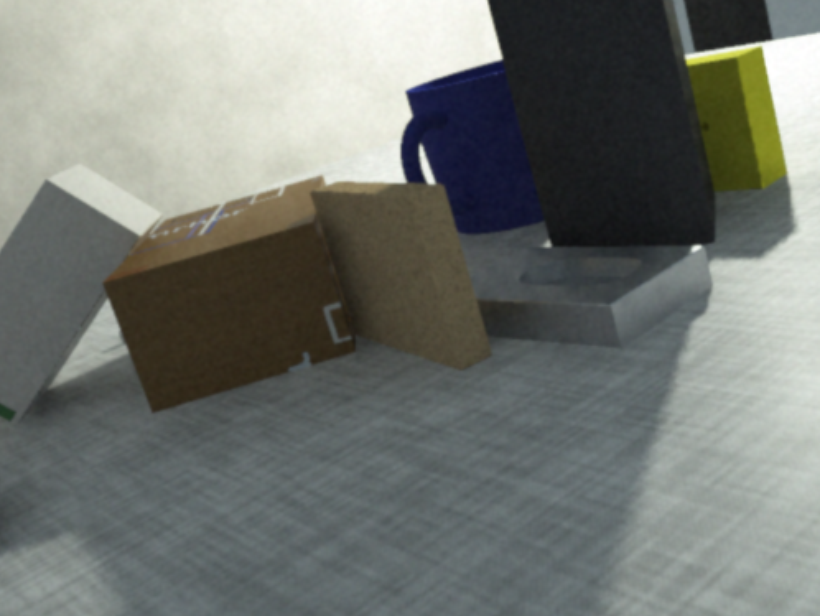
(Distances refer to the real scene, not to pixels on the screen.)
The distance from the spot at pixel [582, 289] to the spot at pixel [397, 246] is 6.5 centimeters.
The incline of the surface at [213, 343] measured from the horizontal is 90°.
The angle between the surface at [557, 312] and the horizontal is 89°.
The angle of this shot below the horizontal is 16°.
